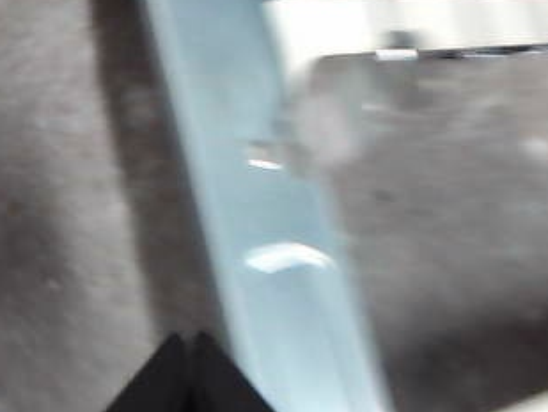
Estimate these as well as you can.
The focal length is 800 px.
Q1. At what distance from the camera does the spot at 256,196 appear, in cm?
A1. 16.8 cm

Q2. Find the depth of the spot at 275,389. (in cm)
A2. 16.0 cm

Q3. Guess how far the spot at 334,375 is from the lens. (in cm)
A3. 16.9 cm

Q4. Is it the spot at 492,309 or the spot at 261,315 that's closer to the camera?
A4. the spot at 261,315

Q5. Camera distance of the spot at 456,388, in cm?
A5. 24.3 cm

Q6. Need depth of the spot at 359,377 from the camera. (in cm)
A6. 17.2 cm

